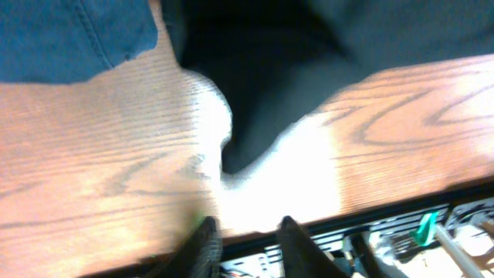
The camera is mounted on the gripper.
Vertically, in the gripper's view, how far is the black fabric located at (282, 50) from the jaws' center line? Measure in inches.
Roughly 1.9 inches up.
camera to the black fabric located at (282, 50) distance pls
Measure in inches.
It's 8.0 inches away.
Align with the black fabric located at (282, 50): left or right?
Pretty sure it's right.
